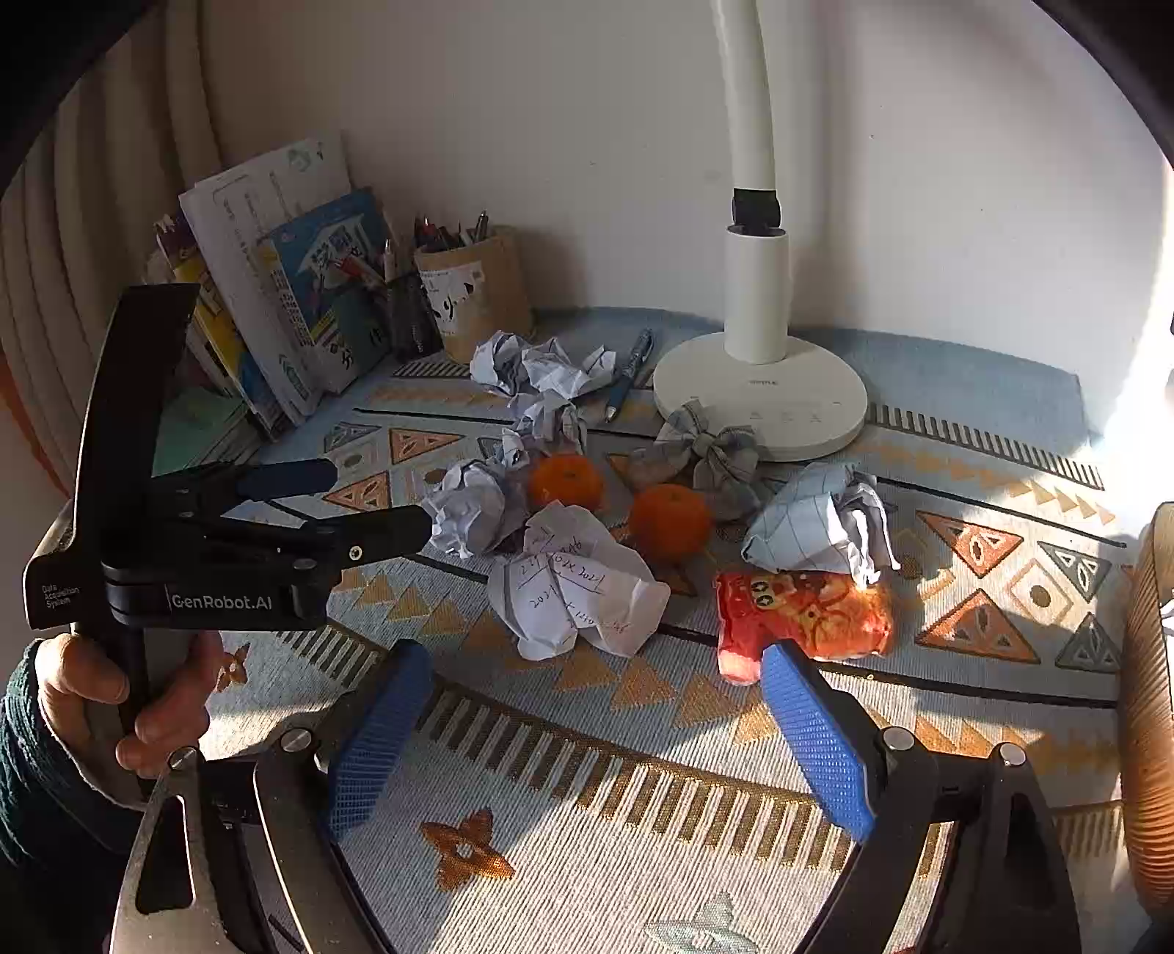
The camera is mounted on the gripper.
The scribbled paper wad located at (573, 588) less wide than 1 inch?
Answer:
no
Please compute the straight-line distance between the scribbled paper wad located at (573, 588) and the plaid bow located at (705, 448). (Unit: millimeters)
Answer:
127 millimeters
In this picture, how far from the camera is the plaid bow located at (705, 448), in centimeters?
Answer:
It's about 24.8 centimeters away.
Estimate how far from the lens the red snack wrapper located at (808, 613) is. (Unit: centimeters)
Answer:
The red snack wrapper located at (808, 613) sits about 17.0 centimeters away.
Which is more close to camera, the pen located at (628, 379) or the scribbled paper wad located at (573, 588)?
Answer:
The scribbled paper wad is closer.
